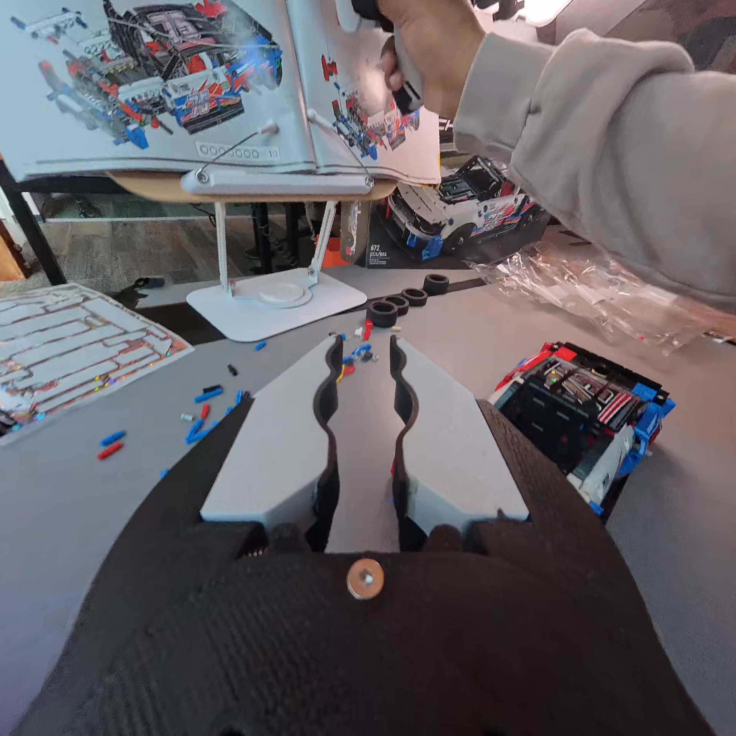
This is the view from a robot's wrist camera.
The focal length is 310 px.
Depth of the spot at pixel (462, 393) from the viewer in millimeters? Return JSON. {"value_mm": 97}
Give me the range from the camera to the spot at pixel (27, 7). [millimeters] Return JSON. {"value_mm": 218}
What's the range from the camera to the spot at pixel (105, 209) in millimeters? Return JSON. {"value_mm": 3096}
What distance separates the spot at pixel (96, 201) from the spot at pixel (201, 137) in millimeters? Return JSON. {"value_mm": 4213}
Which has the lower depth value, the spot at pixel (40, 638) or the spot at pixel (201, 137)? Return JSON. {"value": "spot at pixel (40, 638)"}
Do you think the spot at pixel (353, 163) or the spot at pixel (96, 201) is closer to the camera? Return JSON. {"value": "spot at pixel (353, 163)"}
